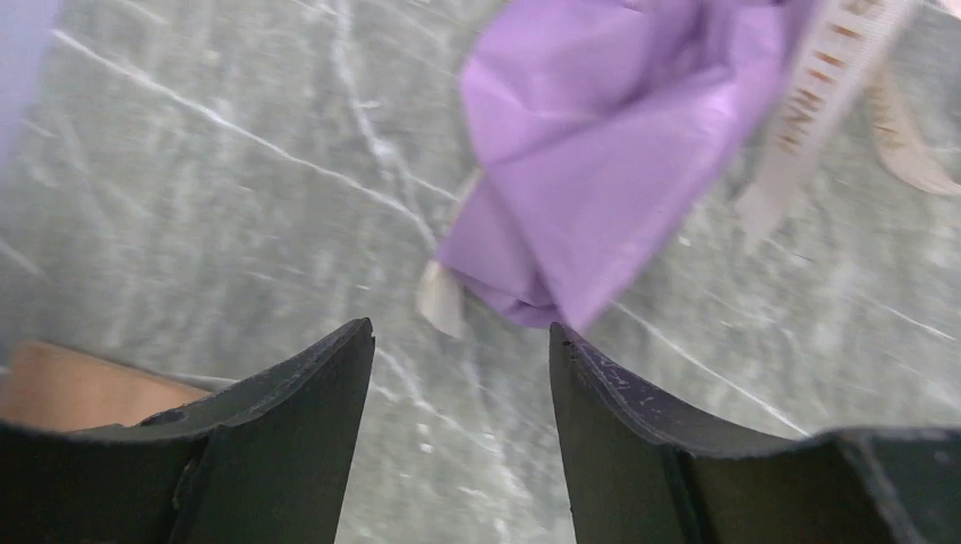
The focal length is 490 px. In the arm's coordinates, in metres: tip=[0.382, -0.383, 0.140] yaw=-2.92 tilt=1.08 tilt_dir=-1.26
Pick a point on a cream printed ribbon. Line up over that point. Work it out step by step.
Cream printed ribbon: pixel (856, 28)
Spot straight below the gripper: (505, 348)
Error right in the picture ~ 0.123 m
Error up in the picture ~ 0.095 m
Picture right, in the arm's axes = (cos(yaw), sin(yaw)) = (cos(-2.92), sin(-2.92)) = (-0.976, -0.220)
Picture up, in the arm's axes = (-sin(yaw), cos(yaw)) = (0.220, -0.976)
Move = error right * picture right + error up * picture up = 0.123 * (-0.976, -0.220) + 0.095 * (0.220, -0.976) = (-0.099, -0.120) m
New position = tip + move = (0.382, -0.383) + (-0.099, -0.120) = (0.283, -0.503) m
Distance to move = sqrt((-0.099)**2 + (-0.120)**2) = 0.156 m
Lined up before moving (within 0.02 m)? 0.156 >= 0.02, so no
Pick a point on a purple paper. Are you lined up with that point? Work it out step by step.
Purple paper: pixel (619, 90)
Spot straight below the gripper: (505, 348)
Error right in the picture ~ 0.060 m
Error up in the picture ~ 0.121 m
Picture right, in the arm's axes = (cos(yaw), sin(yaw)) = (cos(-2.92), sin(-2.92)) = (-0.976, -0.220)
Picture up, in the arm's axes = (-sin(yaw), cos(yaw)) = (0.220, -0.976)
Move = error right * picture right + error up * picture up = 0.060 * (-0.976, -0.220) + 0.121 * (0.220, -0.976) = (-0.032, -0.131) m
New position = tip + move = (0.382, -0.383) + (-0.032, -0.131) = (0.350, -0.514) m
Distance to move = sqrt((-0.032)**2 + (-0.131)**2) = 0.135 m
Lined up (within 0.02 m)? 0.135 >= 0.02, so no
